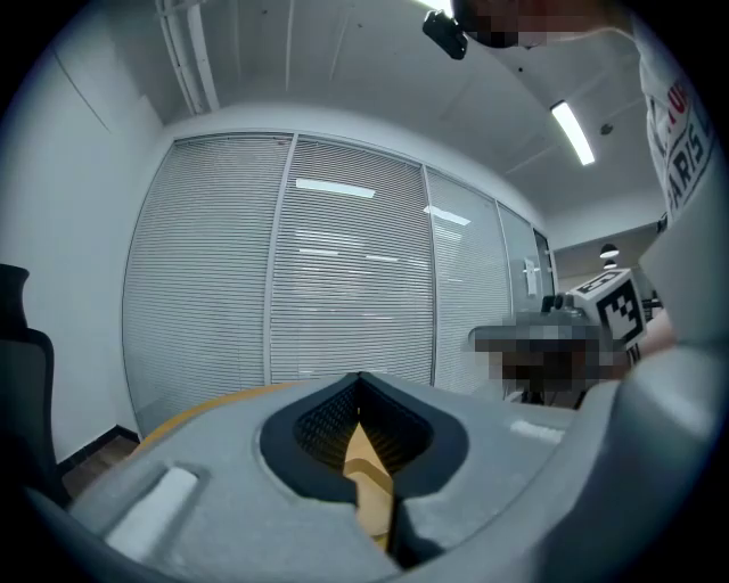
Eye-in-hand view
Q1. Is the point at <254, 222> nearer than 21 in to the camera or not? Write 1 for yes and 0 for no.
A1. 0

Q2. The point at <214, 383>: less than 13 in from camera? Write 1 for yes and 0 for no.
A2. 0

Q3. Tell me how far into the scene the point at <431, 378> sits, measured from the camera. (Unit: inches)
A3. approx. 44.6 in

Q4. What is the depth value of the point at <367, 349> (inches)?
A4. approx. 39.8 in

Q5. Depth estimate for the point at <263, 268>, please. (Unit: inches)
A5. approx. 34.6 in

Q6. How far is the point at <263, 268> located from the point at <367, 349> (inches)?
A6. approx. 30.2 in

